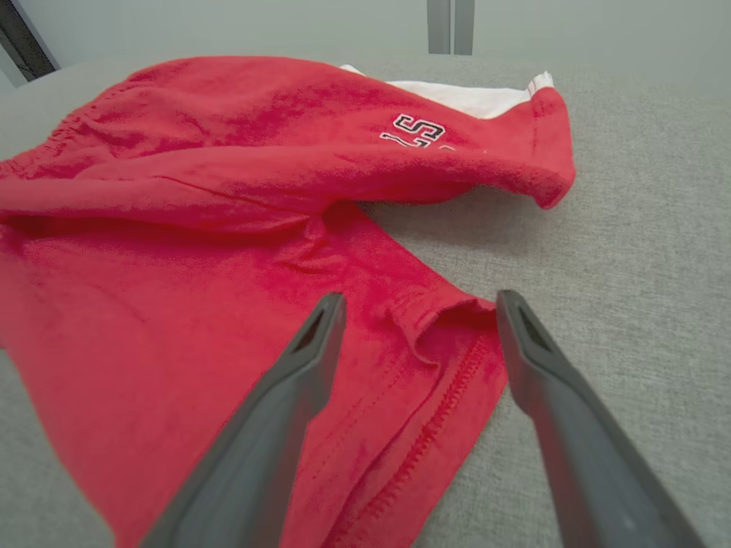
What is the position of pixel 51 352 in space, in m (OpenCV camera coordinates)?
(-0.127, 0.032, 0.162)

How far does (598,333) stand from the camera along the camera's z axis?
5.26 inches

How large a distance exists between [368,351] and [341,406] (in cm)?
2.2

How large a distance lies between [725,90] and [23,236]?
0.460 m

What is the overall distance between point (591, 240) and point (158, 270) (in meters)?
0.201

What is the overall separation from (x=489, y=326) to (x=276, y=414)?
0.092 metres

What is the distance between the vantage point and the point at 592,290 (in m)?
0.145

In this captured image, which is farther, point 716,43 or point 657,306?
point 716,43

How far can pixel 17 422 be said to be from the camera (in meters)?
0.162

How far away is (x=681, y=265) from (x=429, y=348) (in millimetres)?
116

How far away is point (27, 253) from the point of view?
0.198 metres

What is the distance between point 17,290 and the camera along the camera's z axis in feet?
0.598

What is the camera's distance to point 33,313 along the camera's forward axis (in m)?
0.175

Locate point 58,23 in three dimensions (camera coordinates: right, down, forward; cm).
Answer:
(-71.9, -58.7, 91.2)

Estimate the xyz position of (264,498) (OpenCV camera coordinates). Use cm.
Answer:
(-1.6, 3.7, 6.3)

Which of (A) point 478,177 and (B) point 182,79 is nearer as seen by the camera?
(A) point 478,177

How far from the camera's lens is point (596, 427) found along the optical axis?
0.062 m

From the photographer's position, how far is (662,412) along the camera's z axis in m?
0.114

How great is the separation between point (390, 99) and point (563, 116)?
0.099m

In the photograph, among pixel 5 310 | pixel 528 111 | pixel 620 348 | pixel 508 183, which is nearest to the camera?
pixel 620 348

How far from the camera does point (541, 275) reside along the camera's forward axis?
15.3cm

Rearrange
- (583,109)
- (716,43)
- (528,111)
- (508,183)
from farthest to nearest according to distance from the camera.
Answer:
(716,43)
(583,109)
(528,111)
(508,183)
